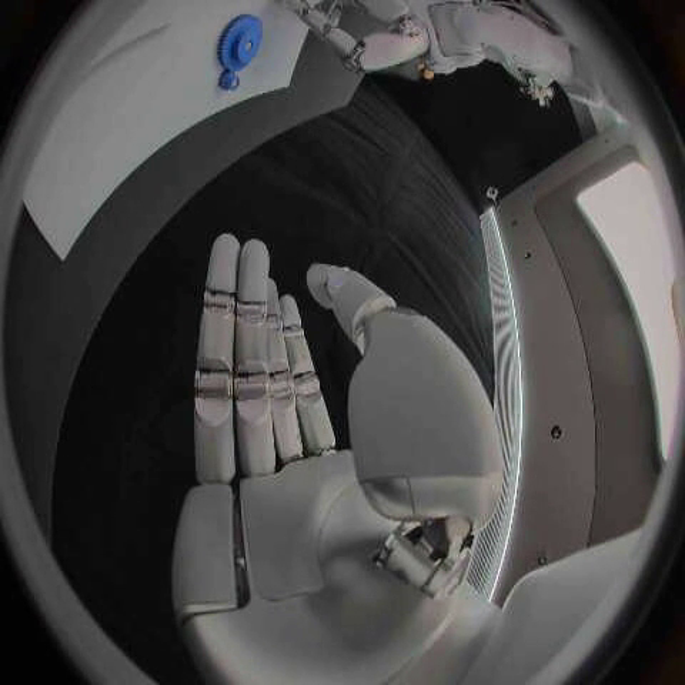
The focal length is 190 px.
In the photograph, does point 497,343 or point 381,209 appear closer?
point 381,209

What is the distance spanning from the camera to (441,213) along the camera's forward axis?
1336 millimetres

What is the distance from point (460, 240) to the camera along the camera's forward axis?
4.676ft

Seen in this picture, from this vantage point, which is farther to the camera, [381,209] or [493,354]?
[493,354]

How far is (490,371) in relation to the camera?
4.144 ft

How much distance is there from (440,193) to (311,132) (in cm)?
127.6

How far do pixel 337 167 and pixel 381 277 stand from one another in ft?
1.70

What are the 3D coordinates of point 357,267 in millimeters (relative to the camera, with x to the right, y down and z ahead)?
(77, -238, 756)

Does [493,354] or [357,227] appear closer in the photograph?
[357,227]

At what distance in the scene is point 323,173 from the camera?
0.77 meters

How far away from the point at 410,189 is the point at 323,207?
808 mm

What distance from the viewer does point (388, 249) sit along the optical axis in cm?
87.9

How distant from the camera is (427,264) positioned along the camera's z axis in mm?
1032

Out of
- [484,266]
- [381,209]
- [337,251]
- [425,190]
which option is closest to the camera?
[337,251]

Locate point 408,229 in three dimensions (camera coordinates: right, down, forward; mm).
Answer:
(411, -525, 1010)

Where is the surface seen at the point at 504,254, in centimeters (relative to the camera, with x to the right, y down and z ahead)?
(187.6, -78.2, 161.1)

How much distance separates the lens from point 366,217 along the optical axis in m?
0.84

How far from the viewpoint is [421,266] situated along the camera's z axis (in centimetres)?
99.4

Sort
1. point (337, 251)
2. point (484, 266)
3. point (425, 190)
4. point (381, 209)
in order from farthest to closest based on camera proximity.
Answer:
point (484, 266), point (425, 190), point (381, 209), point (337, 251)

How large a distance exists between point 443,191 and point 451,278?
91.2 cm

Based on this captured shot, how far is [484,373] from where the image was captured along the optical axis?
1.19 m

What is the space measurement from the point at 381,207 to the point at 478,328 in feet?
3.46

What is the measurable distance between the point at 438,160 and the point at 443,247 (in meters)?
1.40
